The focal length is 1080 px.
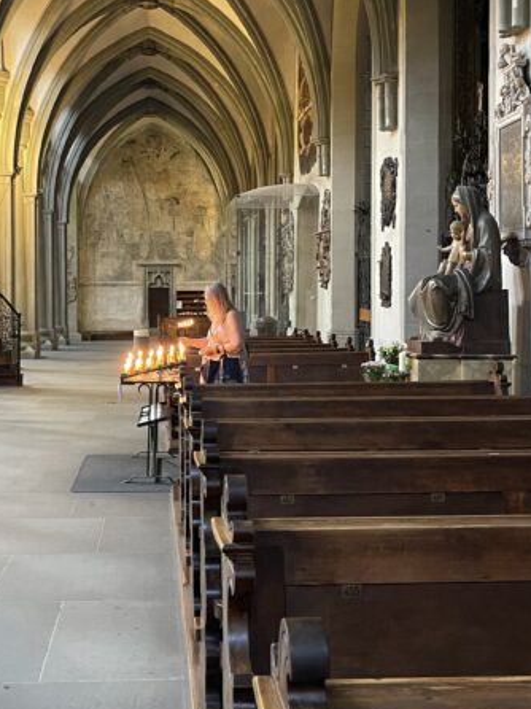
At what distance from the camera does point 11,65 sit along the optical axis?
75.9 feet

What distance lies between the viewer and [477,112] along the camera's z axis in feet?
42.5

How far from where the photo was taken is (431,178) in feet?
42.9

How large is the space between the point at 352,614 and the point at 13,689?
1688mm

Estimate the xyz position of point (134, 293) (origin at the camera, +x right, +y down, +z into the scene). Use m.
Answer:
(-5.21, -2.43, 42.57)

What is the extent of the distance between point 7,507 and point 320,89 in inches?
504

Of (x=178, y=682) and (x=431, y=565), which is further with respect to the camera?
(x=178, y=682)

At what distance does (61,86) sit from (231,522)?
1090 inches

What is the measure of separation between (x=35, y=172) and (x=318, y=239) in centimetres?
1154

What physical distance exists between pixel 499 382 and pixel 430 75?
7.74m

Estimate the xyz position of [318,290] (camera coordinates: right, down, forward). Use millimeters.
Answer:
(987, -1203, 20090)

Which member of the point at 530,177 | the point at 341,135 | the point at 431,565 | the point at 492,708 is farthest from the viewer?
the point at 341,135

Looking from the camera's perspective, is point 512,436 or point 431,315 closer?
point 512,436

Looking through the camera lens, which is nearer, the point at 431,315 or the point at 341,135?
the point at 431,315

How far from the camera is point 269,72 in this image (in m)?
24.3

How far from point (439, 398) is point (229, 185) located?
112 ft

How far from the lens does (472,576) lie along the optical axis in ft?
7.93

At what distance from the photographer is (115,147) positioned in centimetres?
4190

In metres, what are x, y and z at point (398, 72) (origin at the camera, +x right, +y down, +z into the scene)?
(1.68, -3.57, 13.55)

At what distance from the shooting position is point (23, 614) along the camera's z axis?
184 inches

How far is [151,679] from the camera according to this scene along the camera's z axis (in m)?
3.98

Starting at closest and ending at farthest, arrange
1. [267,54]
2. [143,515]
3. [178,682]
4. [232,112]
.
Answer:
[178,682] < [143,515] < [267,54] < [232,112]

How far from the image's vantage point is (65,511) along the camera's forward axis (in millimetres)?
6926
